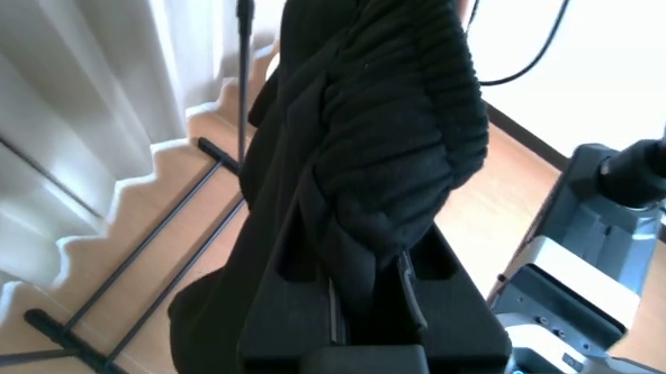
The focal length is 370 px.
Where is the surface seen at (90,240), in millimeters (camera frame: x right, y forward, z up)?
(-827, 1223, -184)

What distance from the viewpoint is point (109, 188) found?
3.964 feet

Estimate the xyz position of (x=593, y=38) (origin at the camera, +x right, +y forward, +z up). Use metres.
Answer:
(0.935, 1.335, 0.534)

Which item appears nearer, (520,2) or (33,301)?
(33,301)

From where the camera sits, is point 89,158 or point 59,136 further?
point 89,158

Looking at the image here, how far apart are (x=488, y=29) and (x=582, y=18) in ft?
1.050

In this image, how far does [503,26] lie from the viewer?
4.829 ft

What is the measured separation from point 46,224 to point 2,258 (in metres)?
0.158

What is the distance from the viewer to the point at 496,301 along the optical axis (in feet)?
1.638

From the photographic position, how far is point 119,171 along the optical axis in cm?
120.7

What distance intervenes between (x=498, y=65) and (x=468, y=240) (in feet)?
2.529

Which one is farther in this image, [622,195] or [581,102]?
[581,102]

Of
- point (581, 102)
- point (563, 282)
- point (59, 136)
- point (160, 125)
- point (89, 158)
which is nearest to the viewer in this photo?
point (563, 282)

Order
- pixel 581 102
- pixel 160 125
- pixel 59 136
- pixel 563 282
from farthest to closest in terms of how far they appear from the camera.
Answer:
pixel 581 102, pixel 160 125, pixel 59 136, pixel 563 282

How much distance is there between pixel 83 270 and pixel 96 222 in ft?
0.573

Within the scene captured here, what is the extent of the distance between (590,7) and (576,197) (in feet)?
3.587

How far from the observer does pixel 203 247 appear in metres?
1.287

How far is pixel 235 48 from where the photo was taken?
1357 mm

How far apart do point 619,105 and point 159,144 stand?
1785mm

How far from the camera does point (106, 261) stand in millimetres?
1210

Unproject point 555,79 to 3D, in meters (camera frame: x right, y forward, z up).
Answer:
(0.913, 1.526, 0.445)

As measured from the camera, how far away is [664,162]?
477 millimetres

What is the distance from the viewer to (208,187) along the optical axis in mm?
1378
